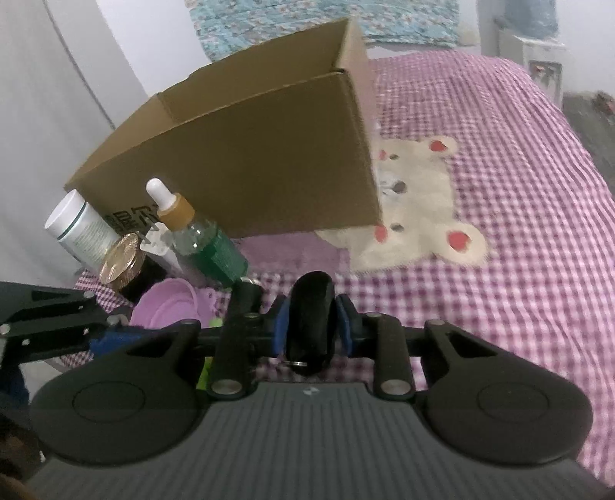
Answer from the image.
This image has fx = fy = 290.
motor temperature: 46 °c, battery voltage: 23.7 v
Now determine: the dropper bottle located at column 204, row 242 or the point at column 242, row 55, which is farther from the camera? The point at column 242, row 55 sits farther back.
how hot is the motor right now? 46 °c
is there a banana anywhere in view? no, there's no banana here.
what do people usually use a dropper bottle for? dispensing liquid a drop at a time
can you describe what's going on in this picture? a black gripper is reaching over a checked cloth, with a small dark object between its fingers. a big brown cardboard box sits behind it, and a bunch of small items including a green dropper bottle and a pink cup are crowded on the left.
